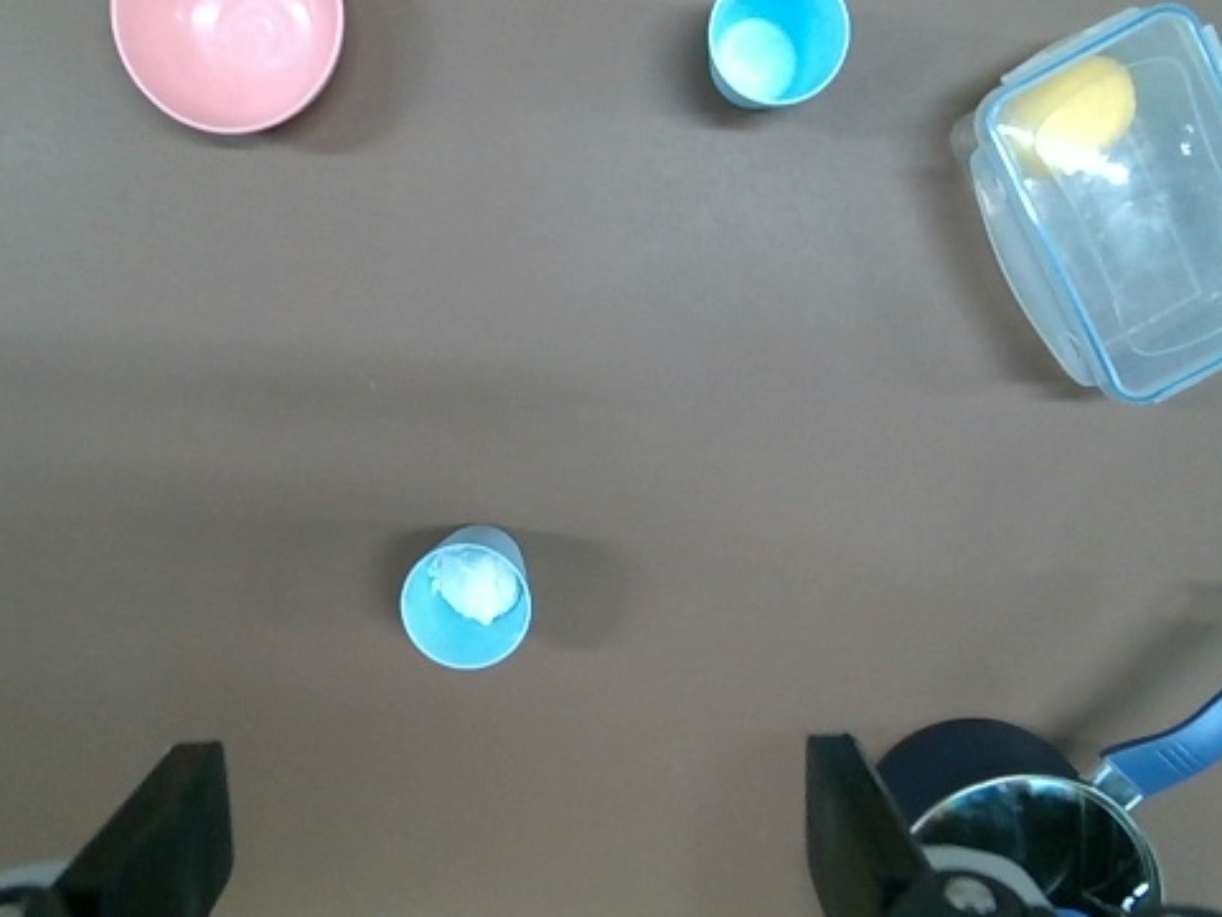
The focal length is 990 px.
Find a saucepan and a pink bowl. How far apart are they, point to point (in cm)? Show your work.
Saucepan: pixel (1022, 821), depth ≈ 59.5 cm
Pink bowl: pixel (227, 8), depth ≈ 59.3 cm
Gap in the image plane ≈ 69.2 cm
Depth gap = 59.5 − 59.3 = 0.2 cm
Total distance = √(gap in the image plane² + depth gap²) = √(69.2² + 0.2²) = 69.2 cm
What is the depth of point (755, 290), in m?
0.628
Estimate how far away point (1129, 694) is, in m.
0.660
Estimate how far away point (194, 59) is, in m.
0.593
